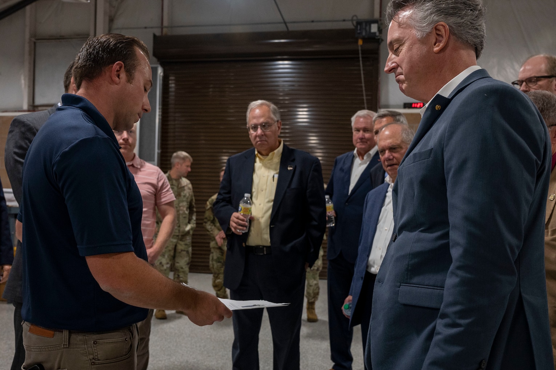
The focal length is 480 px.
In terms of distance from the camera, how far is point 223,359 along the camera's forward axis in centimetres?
355

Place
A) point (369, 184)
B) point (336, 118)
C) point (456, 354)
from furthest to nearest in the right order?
point (336, 118) → point (369, 184) → point (456, 354)

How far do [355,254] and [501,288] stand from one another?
230 cm

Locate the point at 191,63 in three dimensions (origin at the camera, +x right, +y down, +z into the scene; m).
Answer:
(-1.40, -1.95, 7.65)

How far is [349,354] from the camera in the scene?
3.26 metres

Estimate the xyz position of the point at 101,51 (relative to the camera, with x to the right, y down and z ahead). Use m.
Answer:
(-0.48, -0.37, 1.29)

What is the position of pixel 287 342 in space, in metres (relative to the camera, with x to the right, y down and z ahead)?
(0.05, 0.85, 2.56)

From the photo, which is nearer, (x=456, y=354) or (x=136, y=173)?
(x=456, y=354)

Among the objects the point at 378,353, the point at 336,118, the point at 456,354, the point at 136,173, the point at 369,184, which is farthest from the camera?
the point at 336,118

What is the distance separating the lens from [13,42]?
323 inches

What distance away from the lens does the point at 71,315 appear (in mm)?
1179

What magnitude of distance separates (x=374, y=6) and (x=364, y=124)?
4.44 m

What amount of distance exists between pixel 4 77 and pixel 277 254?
772cm

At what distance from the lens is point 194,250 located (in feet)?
24.8

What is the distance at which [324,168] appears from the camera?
7403 mm

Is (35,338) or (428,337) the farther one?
(35,338)

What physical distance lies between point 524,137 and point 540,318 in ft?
1.23

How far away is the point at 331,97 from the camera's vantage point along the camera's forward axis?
24.1 feet

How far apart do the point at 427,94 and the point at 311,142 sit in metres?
6.21

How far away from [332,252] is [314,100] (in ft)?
14.4

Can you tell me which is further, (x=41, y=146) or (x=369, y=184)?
(x=369, y=184)

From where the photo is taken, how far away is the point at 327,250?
3.24m

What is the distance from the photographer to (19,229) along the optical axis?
188 centimetres
